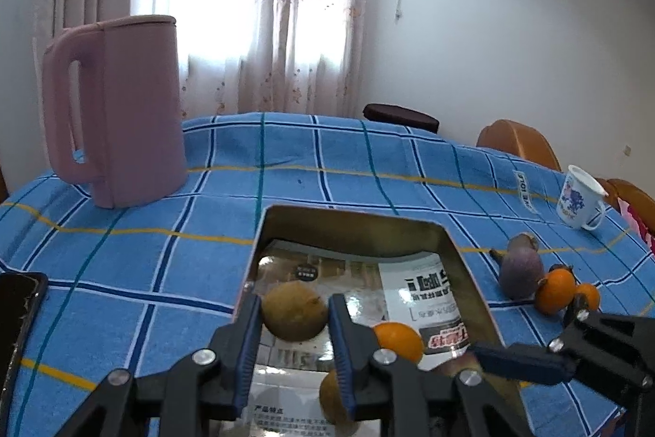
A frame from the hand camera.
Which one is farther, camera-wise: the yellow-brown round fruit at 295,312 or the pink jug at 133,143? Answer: Farther: the pink jug
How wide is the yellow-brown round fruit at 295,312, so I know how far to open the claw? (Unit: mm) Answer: 24 mm or so.
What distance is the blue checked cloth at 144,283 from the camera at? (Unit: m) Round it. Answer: That's 0.20 m.
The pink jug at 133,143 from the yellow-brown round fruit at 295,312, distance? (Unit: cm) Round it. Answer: approx 27 cm
